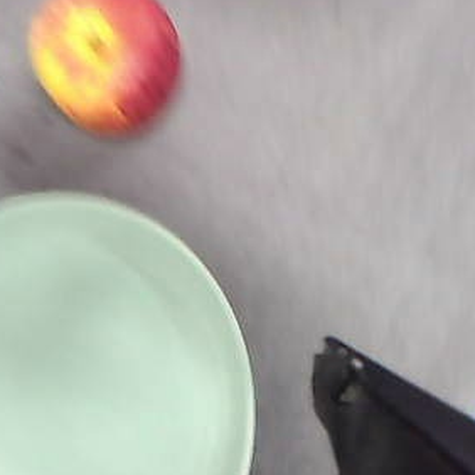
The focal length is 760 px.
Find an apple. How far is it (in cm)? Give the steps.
Position in the image: (105, 51)
Edges: (56, 104), (158, 2)
Apparent span = sqrt((158 - 56)**2 + (104 - 2)**2) = 144 px
Real span ~ 6.9 cm
Distance = focal length * real span / apparent span = 760 * 6.9 / 144 = 36.4 cm
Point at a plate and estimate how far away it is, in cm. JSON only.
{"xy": [63, 396], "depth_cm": 37.4}
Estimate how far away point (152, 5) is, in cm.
36.4
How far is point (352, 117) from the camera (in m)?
0.38
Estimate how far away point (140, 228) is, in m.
0.37
